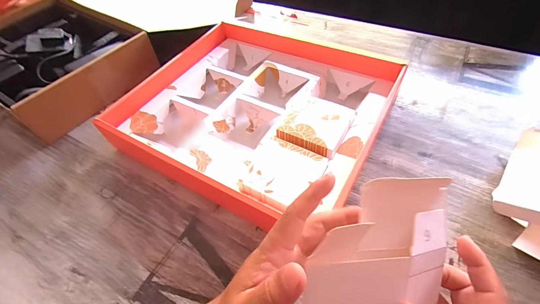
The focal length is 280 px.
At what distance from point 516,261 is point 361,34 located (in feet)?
1.64

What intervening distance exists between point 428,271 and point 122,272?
1.101ft

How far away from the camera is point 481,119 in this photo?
0.45m

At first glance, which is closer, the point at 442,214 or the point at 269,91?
the point at 442,214

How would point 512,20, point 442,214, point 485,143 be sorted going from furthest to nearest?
point 512,20, point 485,143, point 442,214

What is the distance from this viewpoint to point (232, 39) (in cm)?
58.5

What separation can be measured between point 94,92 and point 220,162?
0.999ft

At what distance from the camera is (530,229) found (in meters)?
0.33

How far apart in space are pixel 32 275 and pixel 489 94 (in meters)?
0.74

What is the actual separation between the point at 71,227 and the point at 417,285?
0.43 metres

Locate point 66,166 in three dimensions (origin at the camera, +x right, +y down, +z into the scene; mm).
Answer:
(-331, 23, 456)

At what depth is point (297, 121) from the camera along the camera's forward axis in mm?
403

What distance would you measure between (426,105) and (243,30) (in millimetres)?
382

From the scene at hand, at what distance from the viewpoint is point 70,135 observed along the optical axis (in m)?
0.50

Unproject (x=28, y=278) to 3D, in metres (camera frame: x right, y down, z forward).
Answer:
(-0.299, 0.156, 0.347)

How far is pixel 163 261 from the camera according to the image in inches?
13.77

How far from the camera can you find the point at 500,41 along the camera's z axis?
1039 mm

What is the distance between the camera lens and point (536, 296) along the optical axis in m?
0.29

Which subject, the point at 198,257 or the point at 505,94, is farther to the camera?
the point at 505,94

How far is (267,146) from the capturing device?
39.3 cm

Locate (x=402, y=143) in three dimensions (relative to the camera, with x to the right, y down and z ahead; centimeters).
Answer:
(20.6, -1.3, 43.3)

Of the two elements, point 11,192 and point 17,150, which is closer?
point 11,192

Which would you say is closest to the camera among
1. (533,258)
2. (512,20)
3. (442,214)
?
(442,214)
